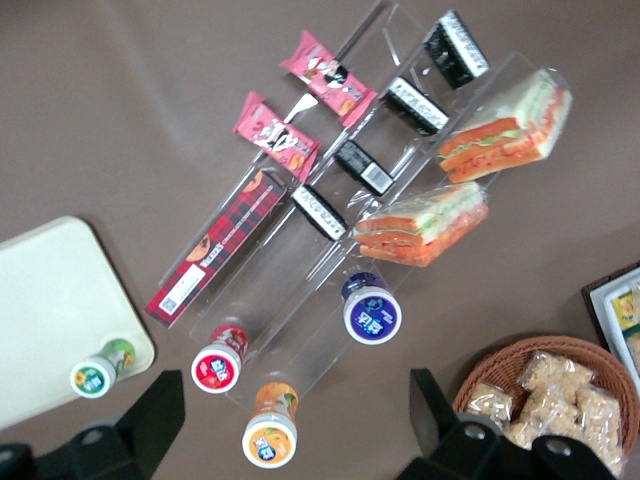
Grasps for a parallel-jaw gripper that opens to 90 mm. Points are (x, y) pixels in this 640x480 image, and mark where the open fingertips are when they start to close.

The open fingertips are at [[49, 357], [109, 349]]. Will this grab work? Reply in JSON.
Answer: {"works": false, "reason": "slips"}

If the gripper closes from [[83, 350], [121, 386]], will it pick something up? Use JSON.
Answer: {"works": true}

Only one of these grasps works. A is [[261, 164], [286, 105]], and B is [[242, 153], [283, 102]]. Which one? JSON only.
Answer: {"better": "B", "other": "blocked"}

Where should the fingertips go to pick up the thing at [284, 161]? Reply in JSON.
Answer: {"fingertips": [[253, 150], [287, 117]]}

